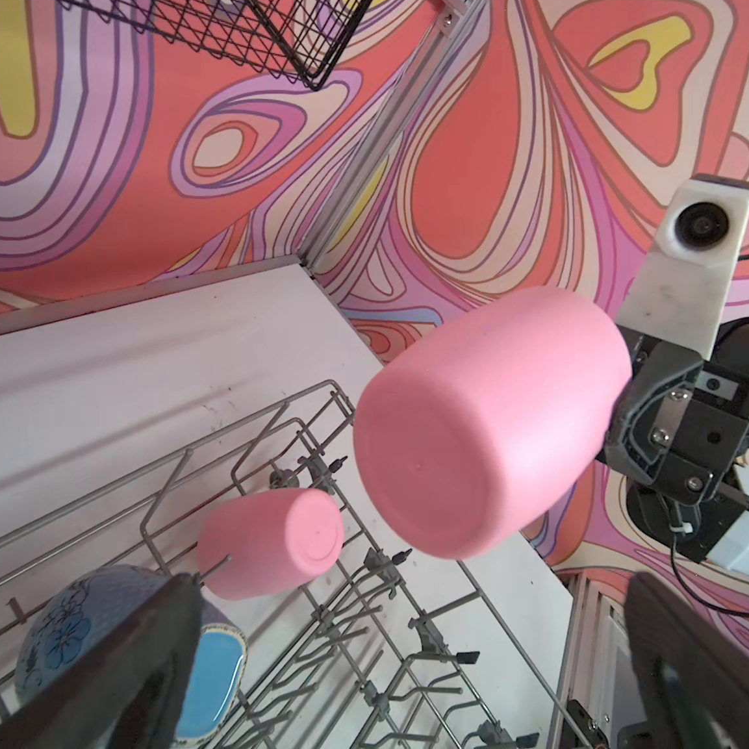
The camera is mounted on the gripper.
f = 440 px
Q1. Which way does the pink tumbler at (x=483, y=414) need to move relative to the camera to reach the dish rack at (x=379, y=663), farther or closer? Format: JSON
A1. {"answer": "farther"}

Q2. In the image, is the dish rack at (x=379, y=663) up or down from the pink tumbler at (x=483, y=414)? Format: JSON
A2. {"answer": "down"}

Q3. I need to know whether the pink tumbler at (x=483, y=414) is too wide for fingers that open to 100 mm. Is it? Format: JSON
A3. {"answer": false}

